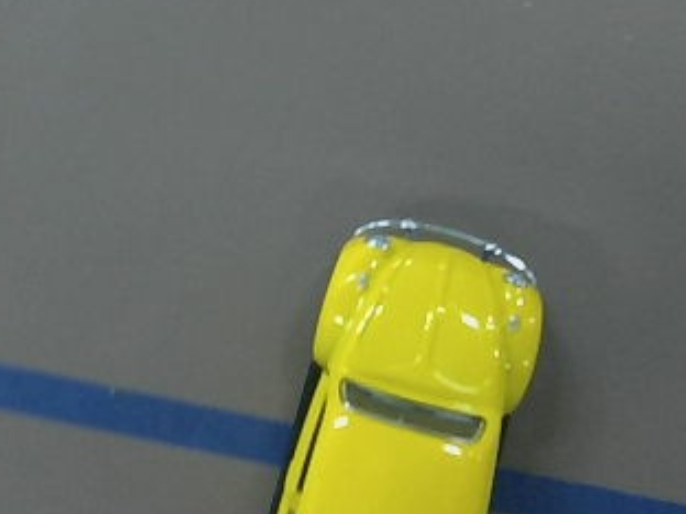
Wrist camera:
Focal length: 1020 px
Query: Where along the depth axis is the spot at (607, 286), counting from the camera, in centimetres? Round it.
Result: 24 centimetres
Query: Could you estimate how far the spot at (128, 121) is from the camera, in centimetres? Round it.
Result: 25 centimetres
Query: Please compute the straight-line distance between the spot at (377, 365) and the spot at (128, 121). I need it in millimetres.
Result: 89 millimetres
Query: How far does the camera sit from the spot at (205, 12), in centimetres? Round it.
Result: 25 centimetres
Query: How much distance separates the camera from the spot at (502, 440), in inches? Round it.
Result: 9 inches
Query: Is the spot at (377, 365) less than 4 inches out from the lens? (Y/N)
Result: N
